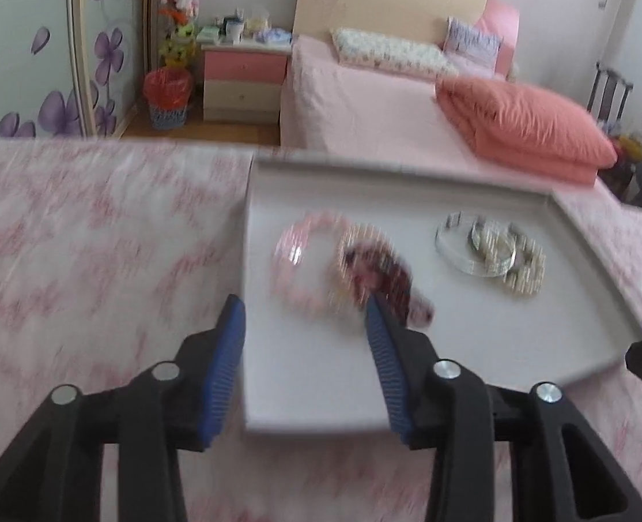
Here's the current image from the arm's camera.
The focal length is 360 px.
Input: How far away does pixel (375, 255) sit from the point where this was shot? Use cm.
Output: I'd say 24.4 centimeters.
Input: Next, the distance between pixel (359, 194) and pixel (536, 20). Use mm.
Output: That's roughly 2650 millimeters.
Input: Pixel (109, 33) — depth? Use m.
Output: The depth is 1.150 meters.
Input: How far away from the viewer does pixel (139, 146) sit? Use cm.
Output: Looks like 30.9 centimeters.
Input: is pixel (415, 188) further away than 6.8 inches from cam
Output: Yes
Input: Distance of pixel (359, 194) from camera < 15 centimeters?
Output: No
